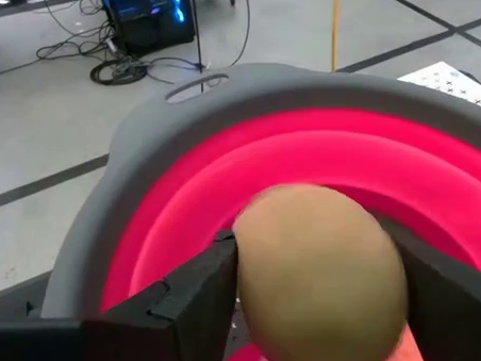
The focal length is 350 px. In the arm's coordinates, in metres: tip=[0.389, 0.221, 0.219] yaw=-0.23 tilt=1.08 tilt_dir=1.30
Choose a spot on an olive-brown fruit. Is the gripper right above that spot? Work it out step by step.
Olive-brown fruit: pixel (320, 273)
Going straight down, the gripper lands at: (312, 246)
Gap right in the image ≈ -0.001 m
Gap up in the image ≈ -0.017 m
Image right, in the arm's axes = (cos(yaw), sin(yaw)) = (cos(-0.23), sin(-0.23)) = (0.974, -0.228)
Image up, in the arm's axes = (-sin(yaw), cos(yaw)) = (0.228, 0.974)
Move = gap right × image right + gap up × image up = -0.001 × (0.974, -0.228) + (-0.017) × (0.228, 0.974) = (-0.005, -0.016) m
New position = tip + move = (0.389, 0.221) + (-0.005, -0.016) = (0.384, 0.205) m
Distance to move = √((-0.005)² + (-0.016)²) = 0.017 m
Lined up (within 0.02 m)? 0.017 < 0.02, so yes
